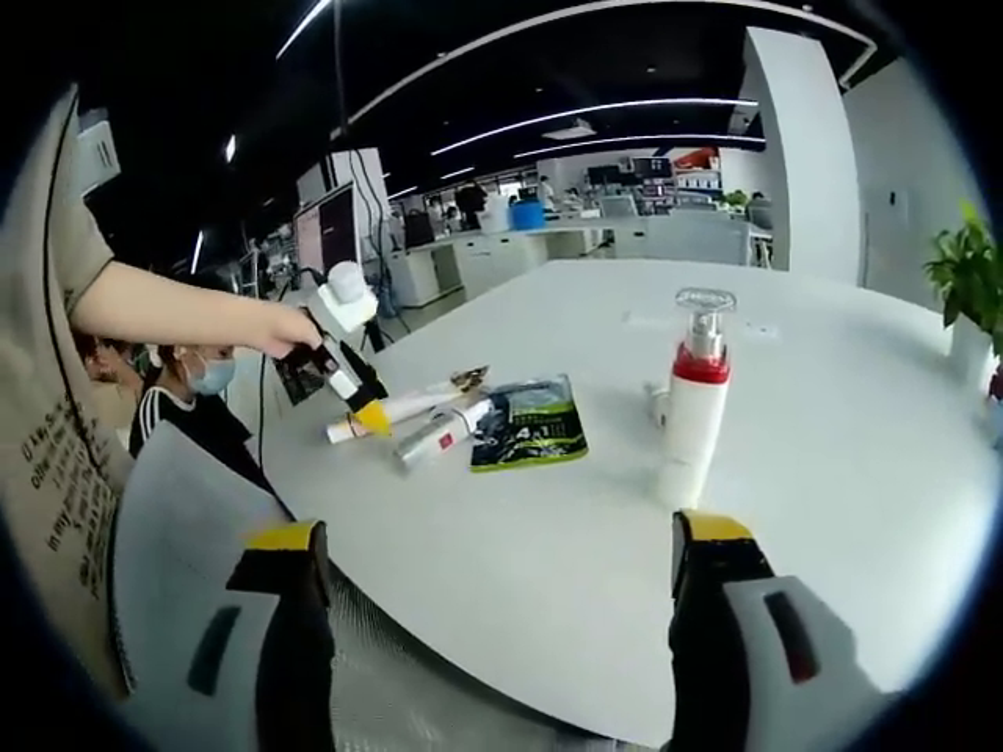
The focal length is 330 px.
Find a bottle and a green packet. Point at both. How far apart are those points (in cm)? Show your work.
Bottle: pixel (701, 368), depth ≈ 16.7 cm
Green packet: pixel (530, 426), depth ≈ 35.0 cm
Difference across the image ≈ 10.3 cm
Depth difference = 35.0 - 16.7 = 18.3 cm
Total distance = √(difference across the image² + depth difference²) = √(10.3² + 18.3²) = 21.0 cm
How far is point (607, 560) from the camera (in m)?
0.198
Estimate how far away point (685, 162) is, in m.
3.881
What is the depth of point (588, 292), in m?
0.759
